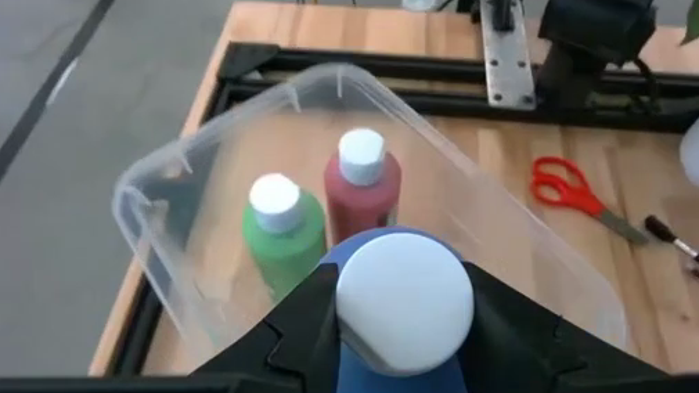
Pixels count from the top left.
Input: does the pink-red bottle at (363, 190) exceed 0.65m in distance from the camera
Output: No.
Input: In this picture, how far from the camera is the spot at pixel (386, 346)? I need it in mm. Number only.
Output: 82
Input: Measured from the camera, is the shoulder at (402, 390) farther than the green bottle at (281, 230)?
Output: No.
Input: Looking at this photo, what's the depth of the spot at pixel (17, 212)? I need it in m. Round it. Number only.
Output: 1.46
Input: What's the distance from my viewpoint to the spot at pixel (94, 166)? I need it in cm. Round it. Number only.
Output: 156
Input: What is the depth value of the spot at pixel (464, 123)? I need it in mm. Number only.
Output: 483
